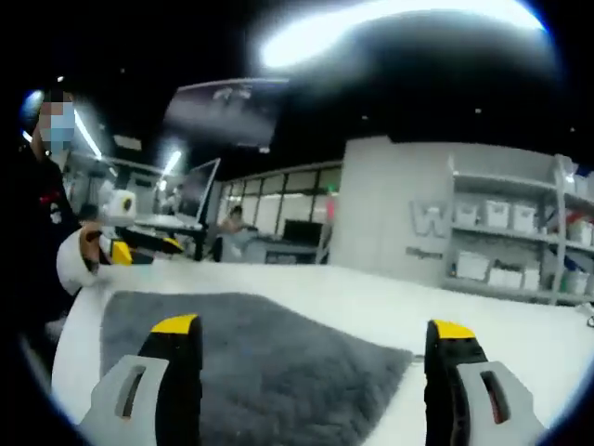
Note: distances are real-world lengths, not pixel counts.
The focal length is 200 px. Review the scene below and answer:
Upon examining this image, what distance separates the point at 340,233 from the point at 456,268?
5.840ft

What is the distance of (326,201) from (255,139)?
3443mm

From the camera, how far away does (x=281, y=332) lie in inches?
10.29

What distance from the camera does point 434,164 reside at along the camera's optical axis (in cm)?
229.3

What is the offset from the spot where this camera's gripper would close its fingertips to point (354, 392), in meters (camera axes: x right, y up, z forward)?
(0.031, -0.098, 0.011)

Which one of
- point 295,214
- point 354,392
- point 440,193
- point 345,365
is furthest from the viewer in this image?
point 295,214

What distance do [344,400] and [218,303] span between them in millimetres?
275

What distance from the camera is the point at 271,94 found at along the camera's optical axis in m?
0.63

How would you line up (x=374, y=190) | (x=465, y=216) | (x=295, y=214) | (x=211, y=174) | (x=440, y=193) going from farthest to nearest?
1. (x=295, y=214)
2. (x=374, y=190)
3. (x=440, y=193)
4. (x=465, y=216)
5. (x=211, y=174)

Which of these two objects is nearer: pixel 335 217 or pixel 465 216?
pixel 465 216

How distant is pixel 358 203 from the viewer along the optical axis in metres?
2.92

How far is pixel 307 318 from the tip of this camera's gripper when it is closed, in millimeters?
229

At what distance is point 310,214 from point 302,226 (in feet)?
1.68

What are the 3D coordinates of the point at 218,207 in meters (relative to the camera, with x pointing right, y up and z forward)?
(-2.849, 0.753, 5.675)

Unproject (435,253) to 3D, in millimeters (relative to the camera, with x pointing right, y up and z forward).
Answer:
(1648, -280, 2191)

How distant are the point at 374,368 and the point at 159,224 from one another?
650mm

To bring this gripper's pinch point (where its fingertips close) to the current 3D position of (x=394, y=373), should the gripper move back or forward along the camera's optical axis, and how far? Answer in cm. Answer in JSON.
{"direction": "forward", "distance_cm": 3.6}

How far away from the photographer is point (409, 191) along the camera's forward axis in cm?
250.9

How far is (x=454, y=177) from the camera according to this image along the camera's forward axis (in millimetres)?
1639

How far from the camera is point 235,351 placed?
0.19 m

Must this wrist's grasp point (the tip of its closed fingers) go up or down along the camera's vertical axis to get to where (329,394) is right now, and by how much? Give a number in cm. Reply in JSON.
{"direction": "down", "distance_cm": 9.5}

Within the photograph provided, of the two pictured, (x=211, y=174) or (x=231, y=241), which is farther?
(x=231, y=241)

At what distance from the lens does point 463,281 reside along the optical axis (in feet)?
5.17

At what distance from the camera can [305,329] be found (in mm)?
281

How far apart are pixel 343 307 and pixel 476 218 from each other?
2.08 meters

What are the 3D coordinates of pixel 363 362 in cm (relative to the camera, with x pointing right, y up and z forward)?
(6.4, -15.6, 19.1)

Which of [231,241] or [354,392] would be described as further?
[231,241]
